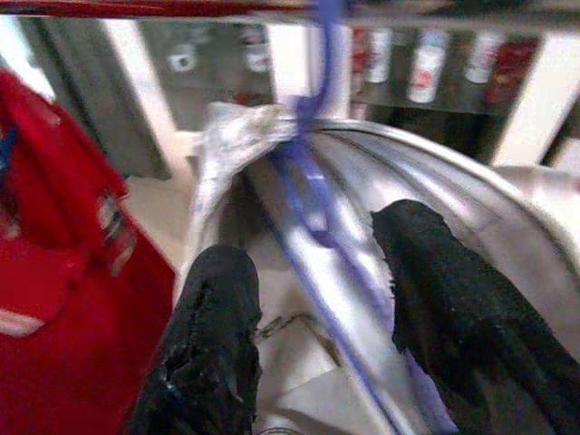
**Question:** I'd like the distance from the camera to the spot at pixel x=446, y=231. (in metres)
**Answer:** 0.081 m, roughly.

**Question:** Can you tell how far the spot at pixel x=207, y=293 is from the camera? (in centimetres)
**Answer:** The spot at pixel x=207, y=293 sits about 7.3 cm away.

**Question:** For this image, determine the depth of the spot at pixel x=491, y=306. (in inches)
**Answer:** Maybe 2.4 in.

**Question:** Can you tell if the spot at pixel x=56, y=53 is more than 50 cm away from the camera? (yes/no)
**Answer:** yes

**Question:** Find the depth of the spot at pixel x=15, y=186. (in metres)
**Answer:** The spot at pixel x=15, y=186 sits about 0.340 m away.

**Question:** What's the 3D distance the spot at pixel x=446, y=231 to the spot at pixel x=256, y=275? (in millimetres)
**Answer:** ~48 mm

